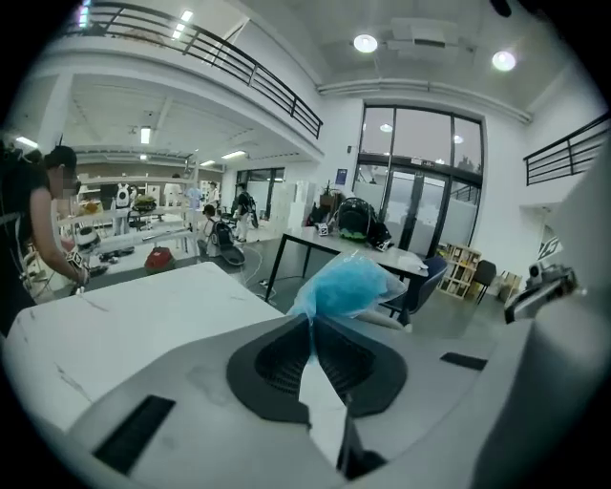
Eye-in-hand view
**Question:** For this image, determine the depth of the point at 221,142.
**Answer:** 3.26 metres

**Question:** Please estimate how far the point at 340,305 lies from the point at 243,144.
**Answer:** 4.80 metres

**Question:** Quick one: depth of the point at 243,144?
**Answer:** 3.45 metres

**Question:** How far is it from the point at 257,314 over to the point at 307,192?
**Answer:** 4.09 metres

**Question:** how far away is the point at 340,305 from the camera in this shot
**Answer:** 0.11 metres

**Question:** For this image, determine the depth of the point at 326,190.
**Answer:** 3.65 metres

**Question:** Quick one: depth of the point at 210,132?
**Answer:** 2.60 metres

